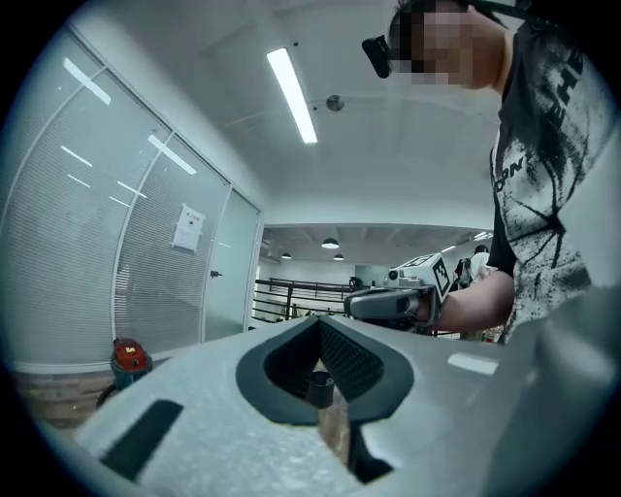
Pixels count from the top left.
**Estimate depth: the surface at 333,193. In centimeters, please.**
It's about 285.8 cm away.

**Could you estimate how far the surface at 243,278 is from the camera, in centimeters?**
241.3 cm from the camera.

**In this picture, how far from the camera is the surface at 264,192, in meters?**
Its depth is about 2.902 m.

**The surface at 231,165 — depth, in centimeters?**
About 195.0 cm.

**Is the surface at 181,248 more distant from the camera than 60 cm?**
Yes.

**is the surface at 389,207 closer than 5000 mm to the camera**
Yes.

